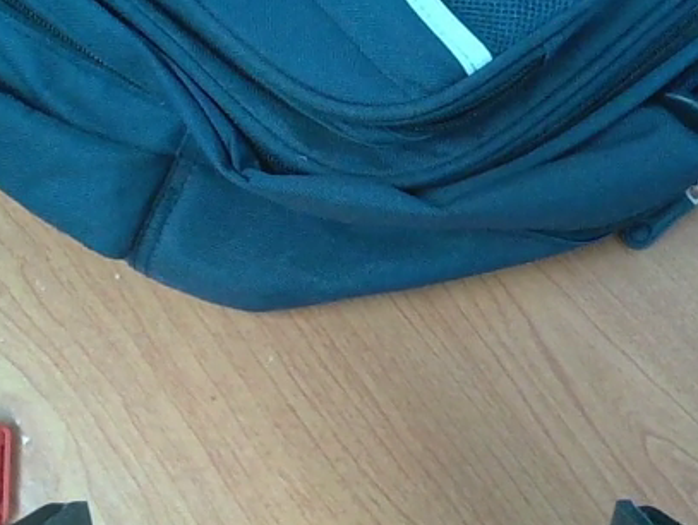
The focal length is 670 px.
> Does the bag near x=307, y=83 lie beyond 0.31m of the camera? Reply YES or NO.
NO
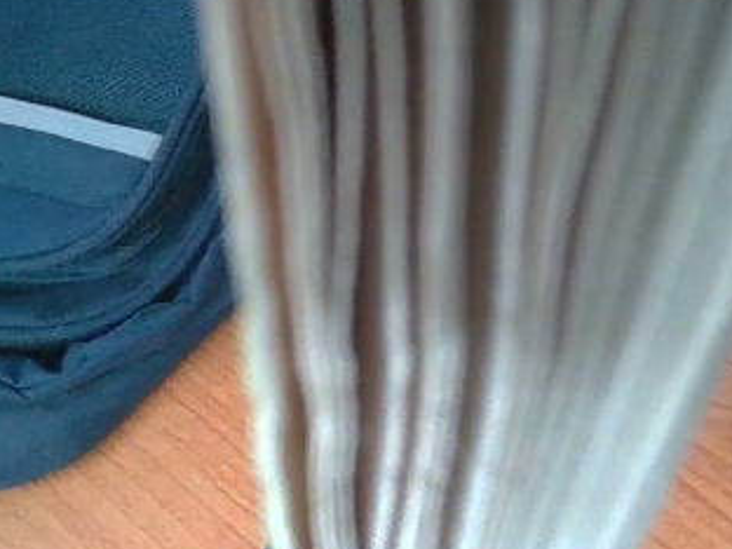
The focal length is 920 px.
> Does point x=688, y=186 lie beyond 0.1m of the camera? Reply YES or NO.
NO
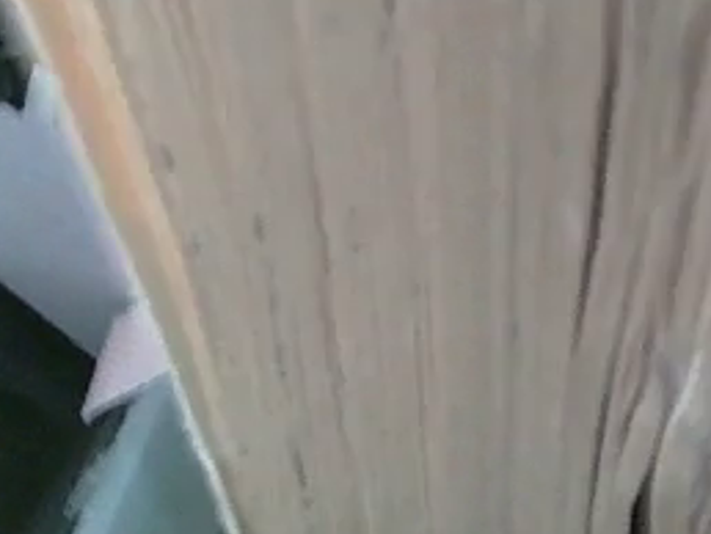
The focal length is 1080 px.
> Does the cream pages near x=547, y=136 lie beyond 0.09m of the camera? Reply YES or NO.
NO
